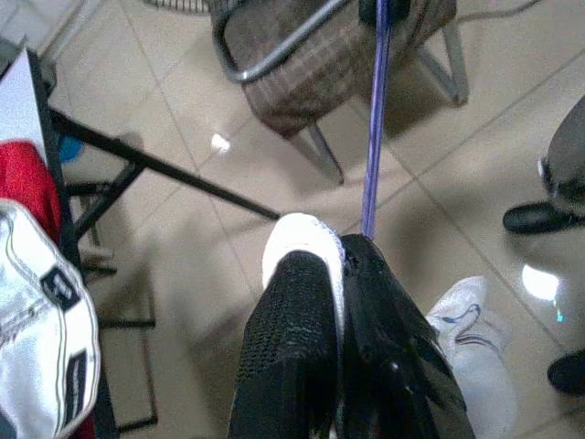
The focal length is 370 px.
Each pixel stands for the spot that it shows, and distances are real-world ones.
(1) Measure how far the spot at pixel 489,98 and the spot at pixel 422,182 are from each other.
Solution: Around 0.260 meters.
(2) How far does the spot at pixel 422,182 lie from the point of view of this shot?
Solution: Around 0.942 meters.
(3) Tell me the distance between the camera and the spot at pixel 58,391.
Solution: Around 0.294 meters.
